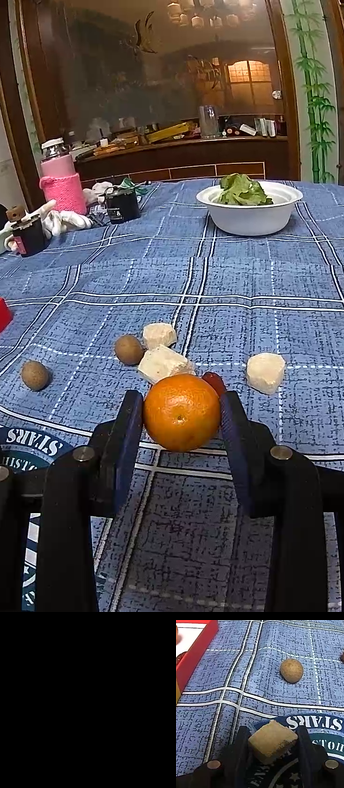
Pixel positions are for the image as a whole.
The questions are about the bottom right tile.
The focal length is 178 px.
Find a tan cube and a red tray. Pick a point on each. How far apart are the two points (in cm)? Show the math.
Tan cube: pixel (273, 742), depth ≈ 9.5 cm
Red tray: pixel (189, 657), depth ≈ 13.7 cm
Gap across the image ≈ 9.0 cm
Depth gap = 13.7 - 9.5 = 4.2 cm
Total distance = sqrt(gap across the image^2 + depth gap^2) = sqrt(9.0^2 + 4.2^2) = 9.9 cm
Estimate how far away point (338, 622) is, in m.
0.234
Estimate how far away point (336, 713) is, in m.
0.133
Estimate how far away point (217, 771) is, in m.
0.070
